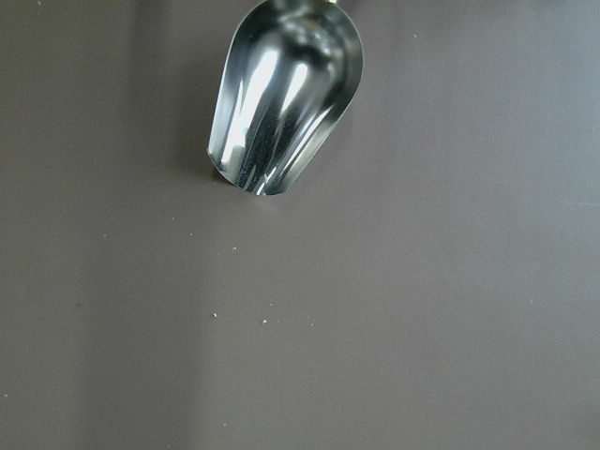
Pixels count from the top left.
Which is closer to the camera if you compare the spot at column 561, row 58 and the spot at column 347, row 54?
Answer:
spot at column 347, row 54
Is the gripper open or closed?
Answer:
No gripper fingers are clearly visible, so it isn't possible to tell.
How far is the spot at column 393, row 330 from where the picture was taken, in millimetres? Leave out the unit.
Answer:
353
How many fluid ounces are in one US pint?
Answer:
There are 16 US fluid ounces in one US pint.
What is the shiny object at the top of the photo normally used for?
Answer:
Scooping dry goods or ice
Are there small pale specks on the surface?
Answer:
Yes, a few small pale specks are scattered on it.
i need the depth for the metal scoop at column 286, row 104
[millimetres] Leave out the unit.
Answer:
323
